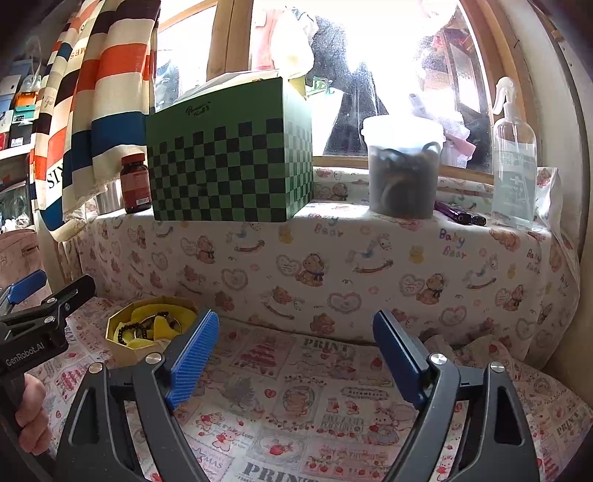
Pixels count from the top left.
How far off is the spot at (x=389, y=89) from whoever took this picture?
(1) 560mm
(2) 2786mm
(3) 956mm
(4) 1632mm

(1) 560mm

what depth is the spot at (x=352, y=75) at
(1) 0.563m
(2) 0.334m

(1) 0.563m

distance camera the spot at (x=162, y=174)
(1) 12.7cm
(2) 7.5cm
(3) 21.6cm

(3) 21.6cm

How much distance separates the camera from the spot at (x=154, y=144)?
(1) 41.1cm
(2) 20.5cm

(2) 20.5cm

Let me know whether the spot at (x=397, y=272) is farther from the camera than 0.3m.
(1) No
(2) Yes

(1) No

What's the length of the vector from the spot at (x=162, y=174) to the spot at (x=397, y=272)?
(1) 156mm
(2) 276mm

(2) 276mm

